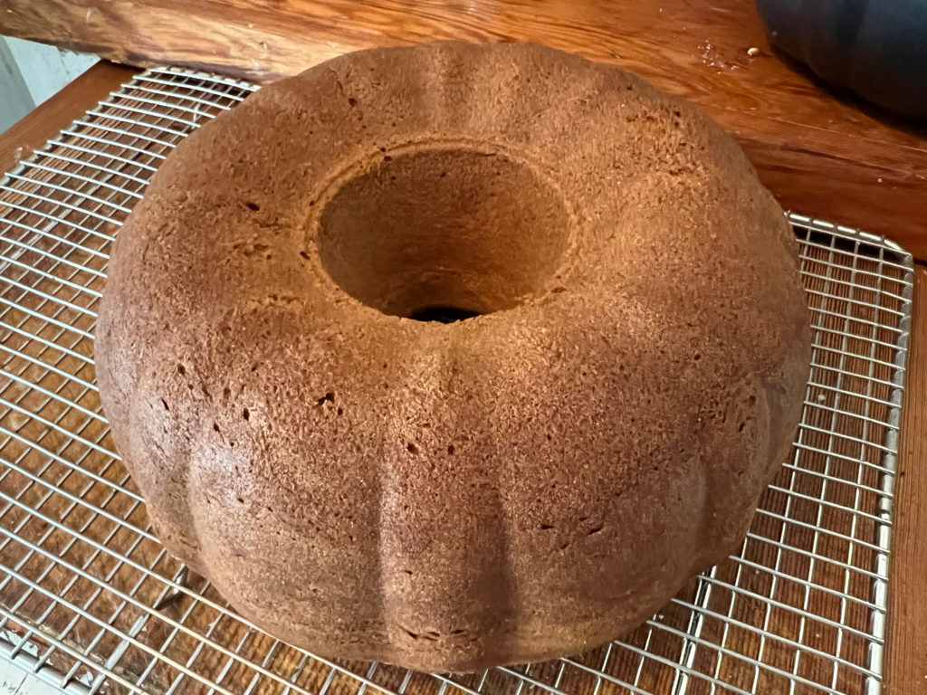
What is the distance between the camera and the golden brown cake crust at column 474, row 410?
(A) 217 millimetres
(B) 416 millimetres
B
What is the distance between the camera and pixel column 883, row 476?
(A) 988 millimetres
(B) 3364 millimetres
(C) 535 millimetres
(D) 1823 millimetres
C
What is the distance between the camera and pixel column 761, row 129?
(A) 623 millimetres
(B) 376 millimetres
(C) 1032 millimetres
A
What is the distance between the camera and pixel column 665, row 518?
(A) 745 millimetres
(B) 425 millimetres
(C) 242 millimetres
B
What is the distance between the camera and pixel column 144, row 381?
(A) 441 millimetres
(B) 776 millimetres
A
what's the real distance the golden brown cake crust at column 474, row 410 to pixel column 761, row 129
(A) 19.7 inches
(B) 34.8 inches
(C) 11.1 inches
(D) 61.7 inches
C
